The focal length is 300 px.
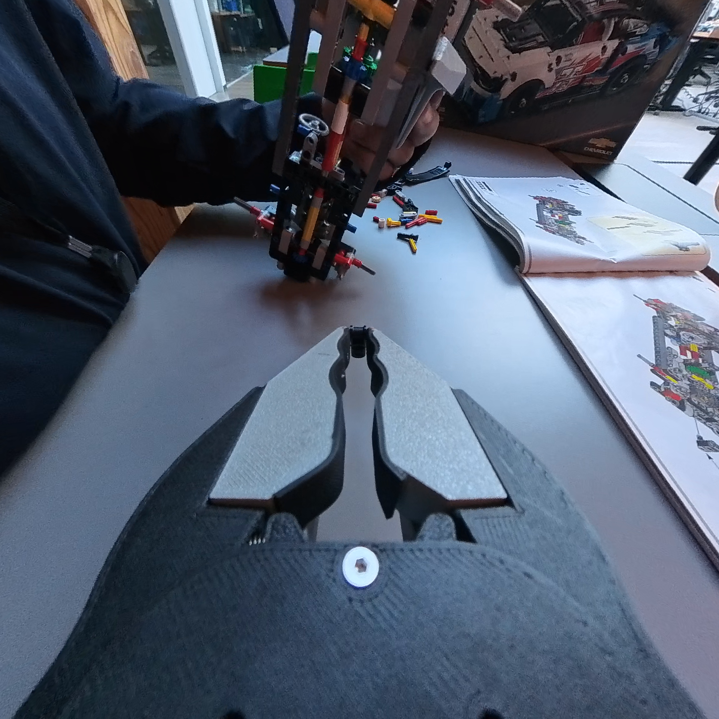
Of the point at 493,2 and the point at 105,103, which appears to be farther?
the point at 105,103

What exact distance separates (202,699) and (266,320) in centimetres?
24.1

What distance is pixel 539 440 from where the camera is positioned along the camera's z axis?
194mm

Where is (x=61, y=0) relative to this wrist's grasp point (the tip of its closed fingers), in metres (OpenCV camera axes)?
(-0.234, -0.268, 0.084)

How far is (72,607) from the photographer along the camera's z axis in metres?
0.135

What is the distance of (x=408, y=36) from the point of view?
0.515 ft

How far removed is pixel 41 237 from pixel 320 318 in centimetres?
19.2

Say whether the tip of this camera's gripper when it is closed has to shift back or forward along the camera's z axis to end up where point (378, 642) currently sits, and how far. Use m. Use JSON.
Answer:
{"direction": "back", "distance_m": 0.111}

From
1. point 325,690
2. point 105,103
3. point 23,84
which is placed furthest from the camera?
point 105,103

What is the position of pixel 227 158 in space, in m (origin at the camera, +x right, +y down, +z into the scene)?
(-0.134, -0.205, 0.307)

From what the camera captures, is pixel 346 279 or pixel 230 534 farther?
pixel 346 279

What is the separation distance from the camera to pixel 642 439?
0.191 meters

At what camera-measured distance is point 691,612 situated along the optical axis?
0.140m

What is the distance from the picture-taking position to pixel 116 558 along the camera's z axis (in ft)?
0.178

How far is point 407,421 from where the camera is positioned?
0.274ft

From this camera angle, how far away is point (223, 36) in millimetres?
4255

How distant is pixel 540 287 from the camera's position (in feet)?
0.965

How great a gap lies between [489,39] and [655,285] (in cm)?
56.4

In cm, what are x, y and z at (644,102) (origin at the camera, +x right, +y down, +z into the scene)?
(46.5, -42.1, 49.3)

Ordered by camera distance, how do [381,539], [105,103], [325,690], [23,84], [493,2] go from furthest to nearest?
[105,103] → [493,2] → [23,84] → [381,539] → [325,690]

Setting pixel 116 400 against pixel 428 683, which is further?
pixel 116 400

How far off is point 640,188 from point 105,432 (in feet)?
2.408

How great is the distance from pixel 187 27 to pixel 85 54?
16.206 ft

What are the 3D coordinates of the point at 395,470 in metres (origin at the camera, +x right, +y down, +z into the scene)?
(0.008, 0.026, 0.070)

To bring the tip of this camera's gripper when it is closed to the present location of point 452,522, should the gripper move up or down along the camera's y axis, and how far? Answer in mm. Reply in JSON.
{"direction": "down", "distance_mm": 46}

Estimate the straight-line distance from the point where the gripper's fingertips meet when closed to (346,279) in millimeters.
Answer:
162

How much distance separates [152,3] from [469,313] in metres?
5.275
